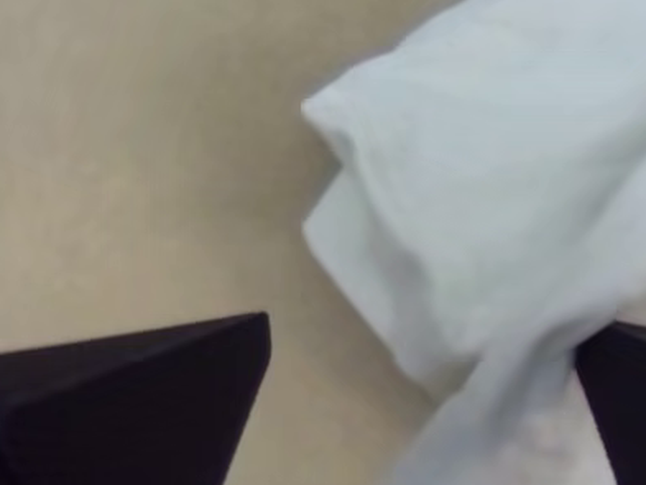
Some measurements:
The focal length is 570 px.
> Is the spot at column 482, row 15 less than 11 cm from the camera?
No.
> how about the spot at column 344, row 263, is it farther than 20 cm from the camera
No.
> The spot at column 424, row 252 or the spot at column 385, row 480, farther from camera?
The spot at column 385, row 480.
> In this picture, how far from the camera is the spot at column 73, row 68?
20.5 cm.
> What's the z-distance of the spot at column 365, row 25 from the camera?
17.4 cm.
> I'd like the distance from the camera to the spot at column 411, row 89.
13.6 cm.
> If you measured straight from the spot at column 424, row 252 to the spot at column 385, row 480 with a ruler, what would you get?
8.6 cm.
